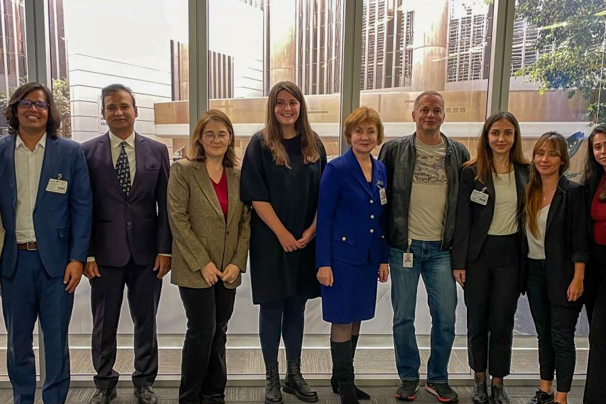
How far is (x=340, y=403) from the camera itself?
301cm

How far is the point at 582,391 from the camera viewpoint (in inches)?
128

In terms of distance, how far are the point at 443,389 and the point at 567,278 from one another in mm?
940

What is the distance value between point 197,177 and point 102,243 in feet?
2.03

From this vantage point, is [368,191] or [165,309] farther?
[165,309]

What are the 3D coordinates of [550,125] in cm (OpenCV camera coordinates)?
(155, -48, 331)

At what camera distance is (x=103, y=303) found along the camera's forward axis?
9.27 ft

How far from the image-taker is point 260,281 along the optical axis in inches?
111

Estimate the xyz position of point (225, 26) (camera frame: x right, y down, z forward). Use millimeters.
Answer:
(-463, -1041, 3149)

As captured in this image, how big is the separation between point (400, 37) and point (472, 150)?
2.71 feet

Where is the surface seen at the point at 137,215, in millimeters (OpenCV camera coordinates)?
(-871, 72, 2765)

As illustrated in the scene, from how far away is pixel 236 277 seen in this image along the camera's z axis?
2770 mm

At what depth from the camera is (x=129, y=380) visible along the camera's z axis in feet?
10.6

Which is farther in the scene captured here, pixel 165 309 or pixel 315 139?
pixel 165 309

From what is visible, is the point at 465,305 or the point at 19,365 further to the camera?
the point at 465,305

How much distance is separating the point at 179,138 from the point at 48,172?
835 millimetres

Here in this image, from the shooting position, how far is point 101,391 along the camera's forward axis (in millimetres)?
2930

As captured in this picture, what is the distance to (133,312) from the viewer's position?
9.48ft

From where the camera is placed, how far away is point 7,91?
3108mm

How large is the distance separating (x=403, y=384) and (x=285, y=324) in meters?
0.79

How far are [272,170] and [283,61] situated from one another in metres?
0.82
